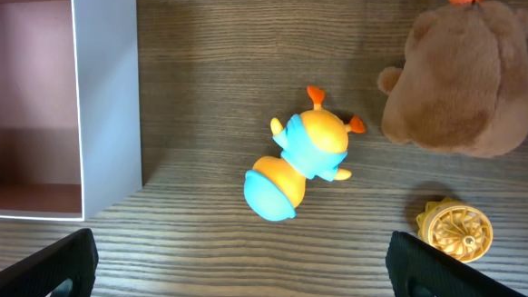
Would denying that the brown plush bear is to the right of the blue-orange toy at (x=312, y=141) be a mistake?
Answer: yes
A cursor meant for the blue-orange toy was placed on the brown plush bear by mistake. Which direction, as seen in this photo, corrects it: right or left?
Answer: left
